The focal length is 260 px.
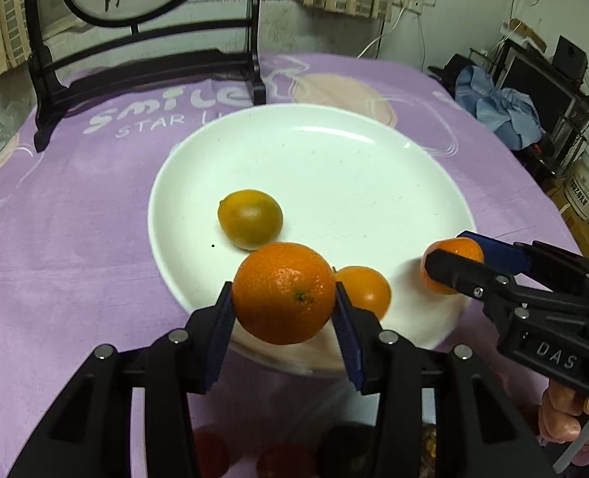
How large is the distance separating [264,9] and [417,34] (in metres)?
0.720

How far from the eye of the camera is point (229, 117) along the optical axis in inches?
8.72

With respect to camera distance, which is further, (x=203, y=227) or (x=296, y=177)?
(x=296, y=177)

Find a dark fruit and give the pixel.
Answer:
(346, 456)

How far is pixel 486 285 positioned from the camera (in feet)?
0.313

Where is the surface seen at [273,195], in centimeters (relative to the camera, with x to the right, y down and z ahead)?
(-1.7, -3.5, 21.0)

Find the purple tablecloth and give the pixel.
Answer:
(50, 249)

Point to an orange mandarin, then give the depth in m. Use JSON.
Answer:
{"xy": [278, 287], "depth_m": 0.096}

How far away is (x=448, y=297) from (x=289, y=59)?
45.8 cm

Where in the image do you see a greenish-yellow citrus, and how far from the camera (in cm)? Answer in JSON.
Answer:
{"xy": [250, 218], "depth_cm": 15.1}

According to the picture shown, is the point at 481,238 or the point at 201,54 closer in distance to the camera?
the point at 481,238

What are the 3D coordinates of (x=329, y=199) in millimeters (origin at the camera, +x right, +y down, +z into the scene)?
(29, -33, 214)

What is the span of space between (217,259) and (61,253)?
13.9cm

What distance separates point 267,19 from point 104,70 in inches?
29.03

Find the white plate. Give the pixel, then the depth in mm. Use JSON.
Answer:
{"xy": [346, 156], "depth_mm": 251}

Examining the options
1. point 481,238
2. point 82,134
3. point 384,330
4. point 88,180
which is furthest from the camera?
point 82,134

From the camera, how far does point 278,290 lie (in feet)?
0.314

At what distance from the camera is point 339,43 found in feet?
2.728

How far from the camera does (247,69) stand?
0.304 m

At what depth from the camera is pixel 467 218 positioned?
0.185 metres

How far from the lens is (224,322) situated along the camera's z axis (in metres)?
0.093

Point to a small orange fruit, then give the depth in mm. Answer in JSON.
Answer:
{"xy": [367, 291], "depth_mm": 133}

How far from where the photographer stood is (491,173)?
0.285 metres
